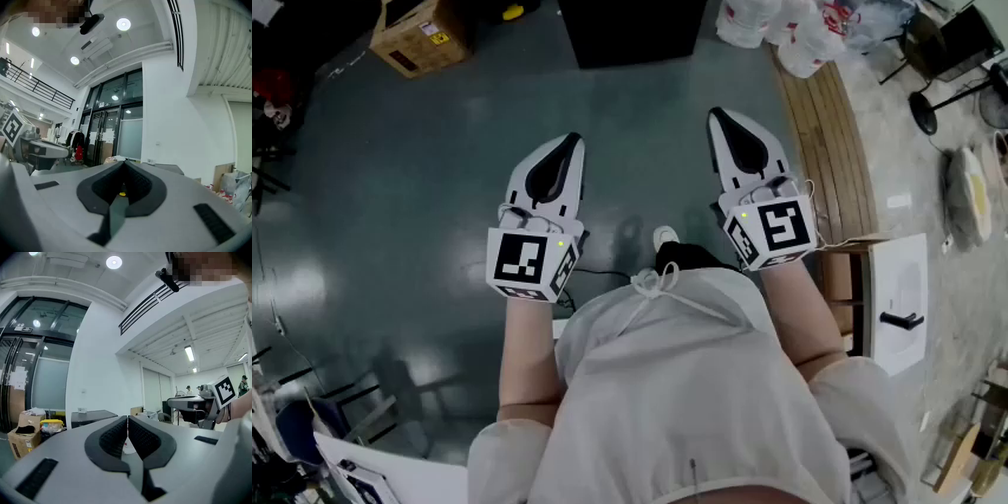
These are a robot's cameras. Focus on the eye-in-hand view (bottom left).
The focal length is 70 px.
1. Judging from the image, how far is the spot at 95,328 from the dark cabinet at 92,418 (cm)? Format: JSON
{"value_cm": 239.7}
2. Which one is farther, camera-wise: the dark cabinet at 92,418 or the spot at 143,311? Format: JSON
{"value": "spot at 143,311"}
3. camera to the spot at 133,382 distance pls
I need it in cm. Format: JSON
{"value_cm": 253.3}
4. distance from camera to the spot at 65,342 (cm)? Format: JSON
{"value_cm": 169.4}
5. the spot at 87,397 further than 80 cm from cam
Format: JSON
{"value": true}
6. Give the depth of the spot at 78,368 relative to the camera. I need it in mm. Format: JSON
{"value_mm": 1547}
